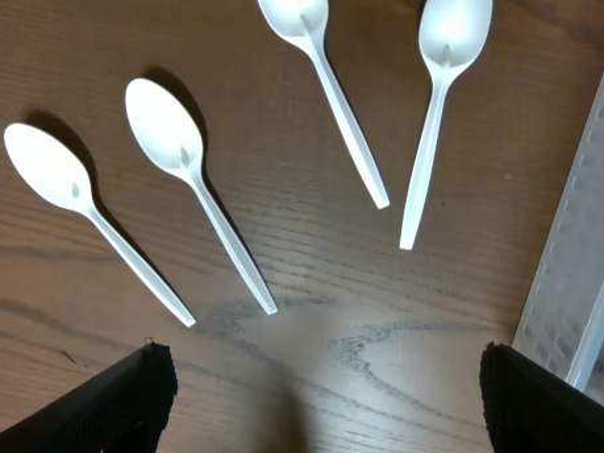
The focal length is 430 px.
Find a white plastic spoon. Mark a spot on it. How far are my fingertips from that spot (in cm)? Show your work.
Where the fingertips would meet: pixel (317, 368), depth ≈ 9.5 cm
White plastic spoon: pixel (50, 169), depth ≈ 26.9 cm
Forward = object depth - fingertip depth = 26.9 - 9.5 = 17.4 cm
Right of the fingertips ≈ -17.1 cm
Down from the fingertips ≈ -6.4 cm
Straight-line distance = √(forward² + right² + down²) = √(17.4² + (-17.1)² + (-6.4)²) = 25.2 cm
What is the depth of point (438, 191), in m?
0.265
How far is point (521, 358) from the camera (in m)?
0.083
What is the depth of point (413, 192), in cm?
26.5
